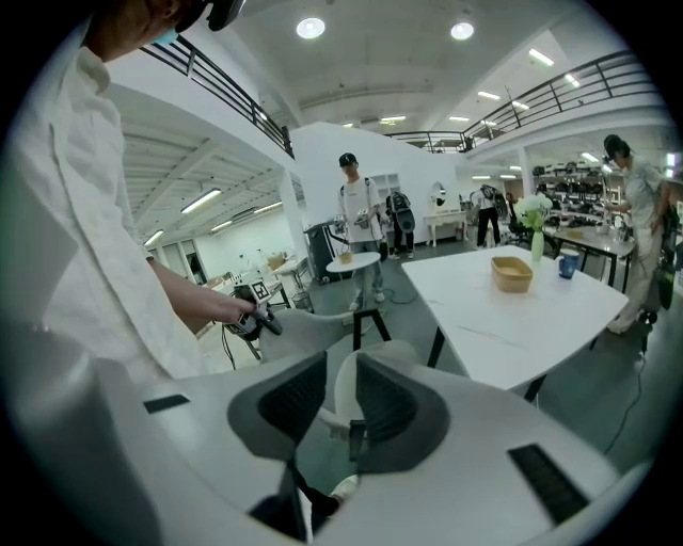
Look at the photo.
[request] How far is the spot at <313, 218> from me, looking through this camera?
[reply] Depth: 12.3 ft.
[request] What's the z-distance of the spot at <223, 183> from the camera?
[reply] The spot at <223, 183> sits about 9.0 ft away.
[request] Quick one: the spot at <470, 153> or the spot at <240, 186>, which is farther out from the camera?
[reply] I'd go with the spot at <470, 153>.
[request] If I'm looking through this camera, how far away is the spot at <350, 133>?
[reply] 10.3 ft.
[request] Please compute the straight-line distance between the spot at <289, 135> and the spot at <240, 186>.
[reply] Somewhere around 5.7 ft.
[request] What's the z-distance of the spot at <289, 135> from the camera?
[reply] Estimated at 10.4 ft.
